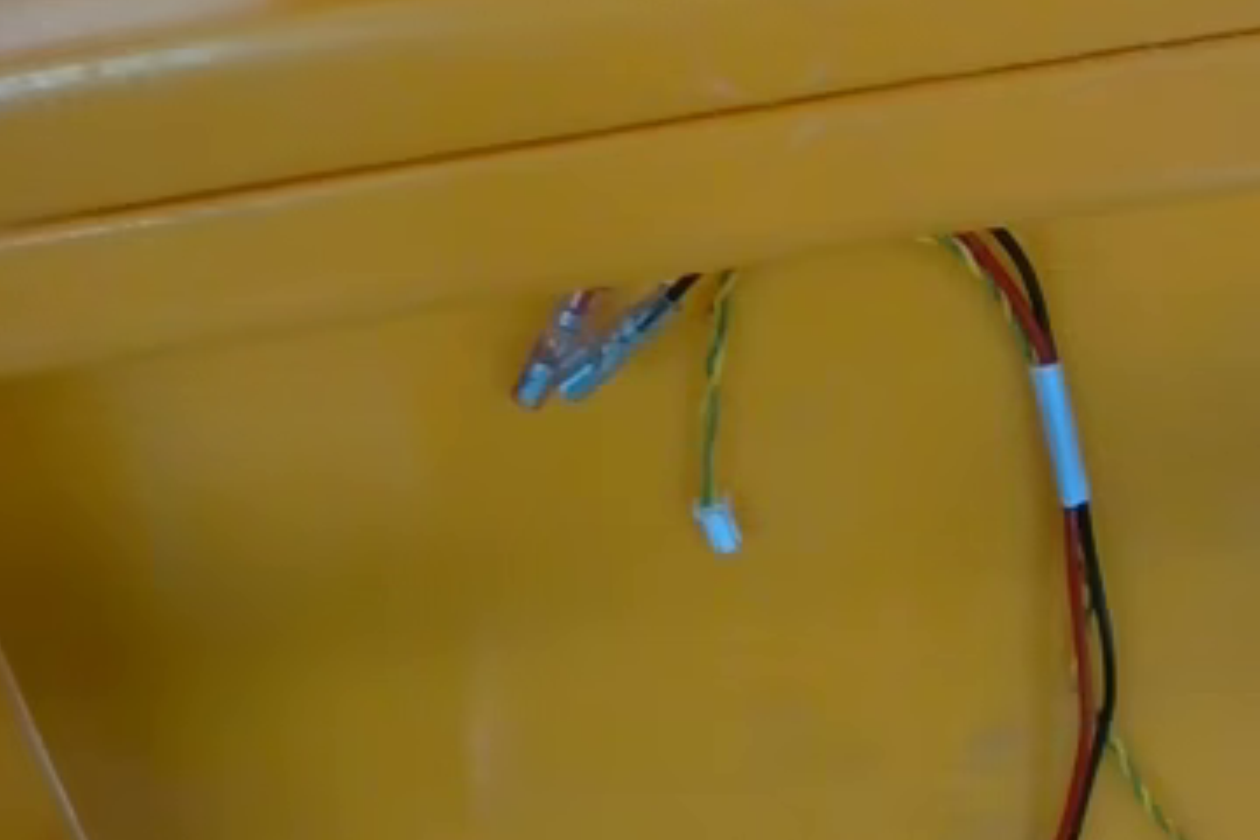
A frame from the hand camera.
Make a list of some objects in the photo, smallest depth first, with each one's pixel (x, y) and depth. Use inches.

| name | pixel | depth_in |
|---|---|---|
| clear wire connector | [561, 341] | 8.1 |
| clear wire connector | [596, 362] | 8.1 |

